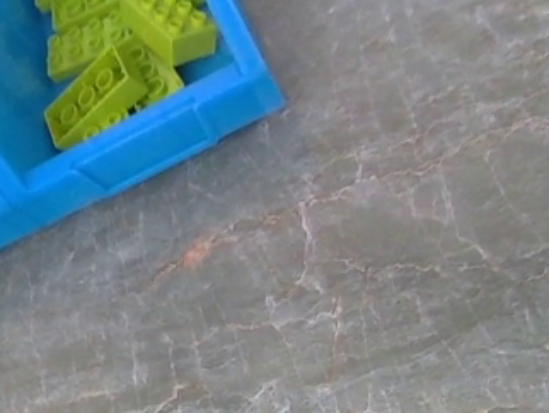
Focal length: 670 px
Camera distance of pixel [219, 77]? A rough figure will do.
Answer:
33 centimeters
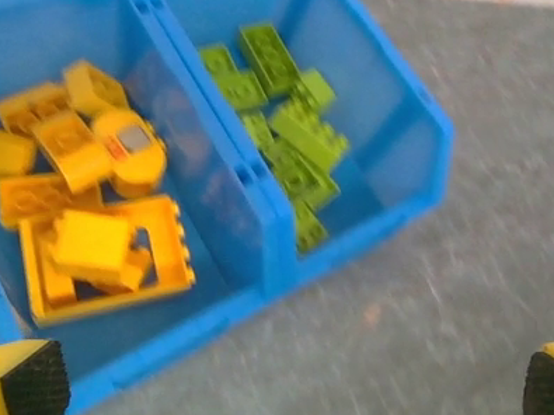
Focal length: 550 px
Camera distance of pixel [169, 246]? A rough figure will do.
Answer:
38 centimeters
